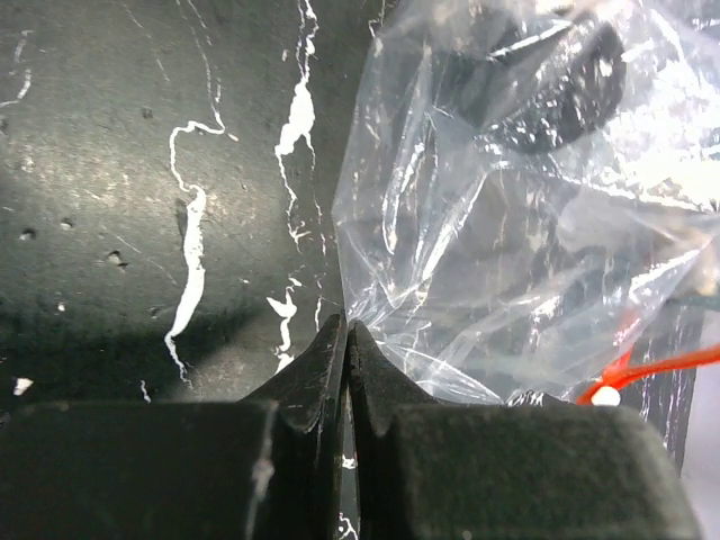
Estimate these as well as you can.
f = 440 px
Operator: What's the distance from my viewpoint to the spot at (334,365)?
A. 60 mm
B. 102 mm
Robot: B
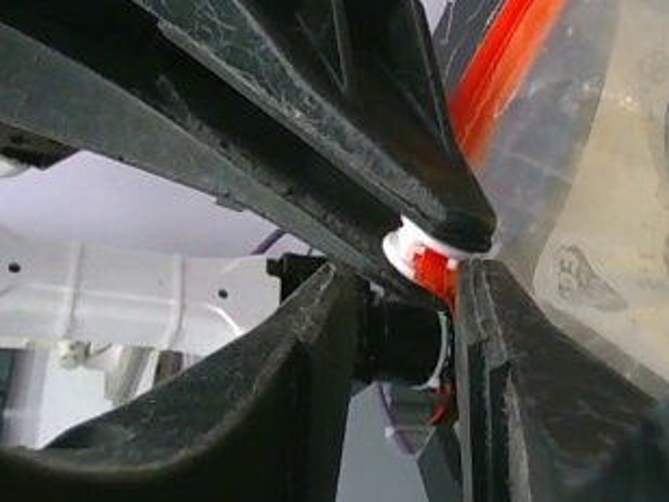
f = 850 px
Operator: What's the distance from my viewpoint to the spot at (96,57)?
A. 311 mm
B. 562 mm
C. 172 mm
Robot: C
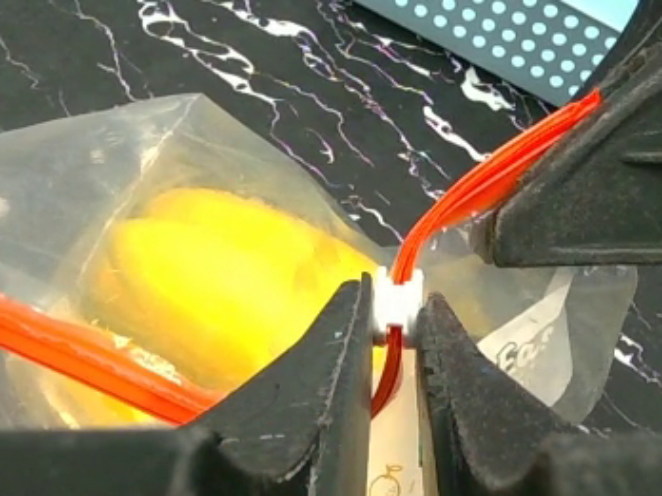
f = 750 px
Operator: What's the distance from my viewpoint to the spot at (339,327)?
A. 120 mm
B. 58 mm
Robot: A
